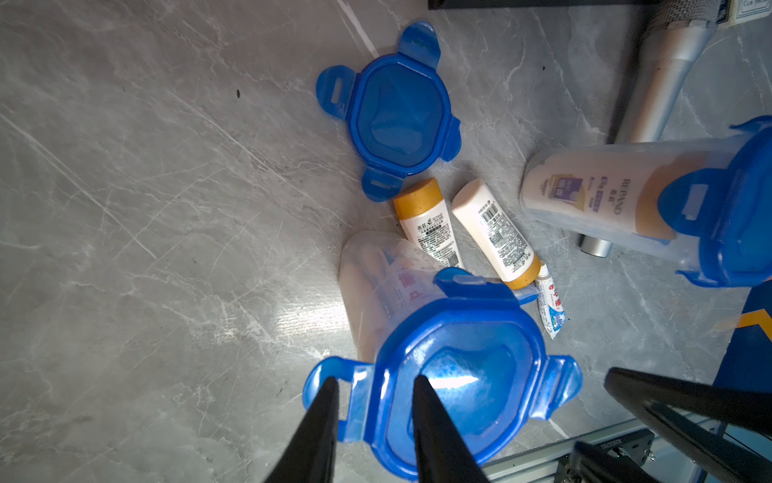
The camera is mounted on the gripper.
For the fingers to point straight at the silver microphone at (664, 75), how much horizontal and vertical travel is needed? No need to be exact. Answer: right 27 cm, then up 10 cm
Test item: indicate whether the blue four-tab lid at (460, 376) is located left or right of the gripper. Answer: right
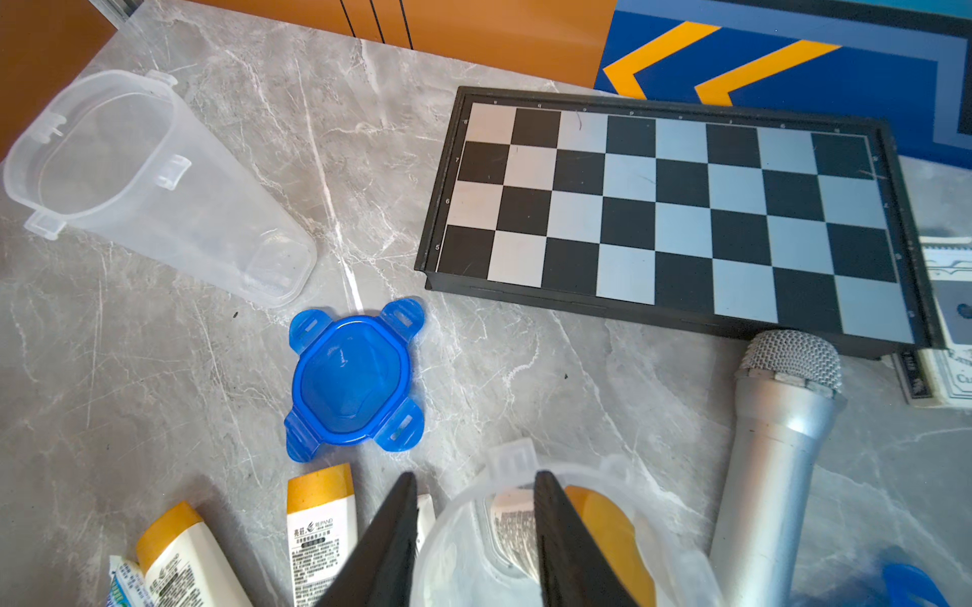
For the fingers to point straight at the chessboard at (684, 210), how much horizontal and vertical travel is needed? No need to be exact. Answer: right 14 cm, then up 3 cm
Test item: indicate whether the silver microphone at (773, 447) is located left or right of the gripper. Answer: right
